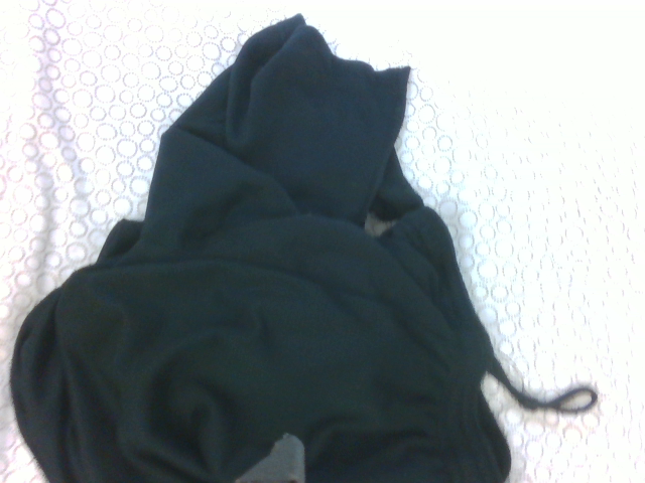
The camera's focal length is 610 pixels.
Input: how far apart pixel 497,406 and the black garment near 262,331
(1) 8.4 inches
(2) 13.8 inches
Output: 1
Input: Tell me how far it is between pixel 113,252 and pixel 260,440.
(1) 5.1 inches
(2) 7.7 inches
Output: 2
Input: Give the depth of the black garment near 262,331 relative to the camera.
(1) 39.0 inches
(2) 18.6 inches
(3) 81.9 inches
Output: 2
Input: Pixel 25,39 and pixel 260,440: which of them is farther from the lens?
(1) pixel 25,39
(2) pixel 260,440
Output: 1
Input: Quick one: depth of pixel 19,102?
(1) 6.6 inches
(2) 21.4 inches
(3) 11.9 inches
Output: 2
